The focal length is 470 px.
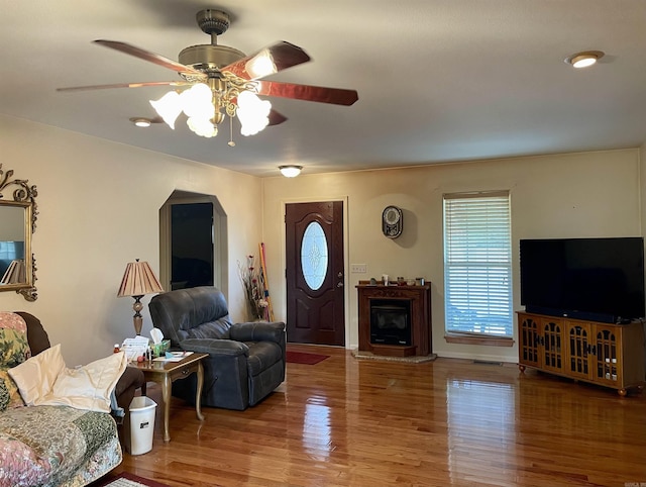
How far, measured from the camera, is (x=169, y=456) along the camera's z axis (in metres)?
3.12

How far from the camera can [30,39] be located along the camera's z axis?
220 centimetres

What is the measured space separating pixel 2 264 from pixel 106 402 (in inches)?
56.6

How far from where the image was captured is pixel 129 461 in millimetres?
3053

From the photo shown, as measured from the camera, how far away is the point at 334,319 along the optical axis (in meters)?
6.46

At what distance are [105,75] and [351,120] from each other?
1.81 m

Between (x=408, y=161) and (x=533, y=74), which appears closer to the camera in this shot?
(x=533, y=74)

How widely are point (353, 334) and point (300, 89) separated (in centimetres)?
470

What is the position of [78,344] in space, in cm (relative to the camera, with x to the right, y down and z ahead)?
(-206, 85, 394)

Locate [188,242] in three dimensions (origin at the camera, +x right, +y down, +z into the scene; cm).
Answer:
(-186, -1, 645)

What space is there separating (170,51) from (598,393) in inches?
178

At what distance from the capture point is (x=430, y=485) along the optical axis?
8.84ft

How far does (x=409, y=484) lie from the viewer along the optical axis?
2711mm

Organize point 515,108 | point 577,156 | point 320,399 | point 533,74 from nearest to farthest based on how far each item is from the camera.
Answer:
point 533,74 < point 515,108 < point 320,399 < point 577,156

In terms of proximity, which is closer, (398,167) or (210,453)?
(210,453)

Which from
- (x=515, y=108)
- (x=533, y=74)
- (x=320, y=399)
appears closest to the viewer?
(x=533, y=74)

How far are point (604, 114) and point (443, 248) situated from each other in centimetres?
253

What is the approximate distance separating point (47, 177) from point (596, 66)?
155 inches

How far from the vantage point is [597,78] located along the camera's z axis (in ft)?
9.31

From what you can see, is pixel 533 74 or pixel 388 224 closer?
pixel 533 74

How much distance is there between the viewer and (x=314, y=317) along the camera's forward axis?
6.59 m

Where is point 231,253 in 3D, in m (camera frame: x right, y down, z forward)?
(-1.20, 0.13, 6.12)

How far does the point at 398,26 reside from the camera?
6.95ft
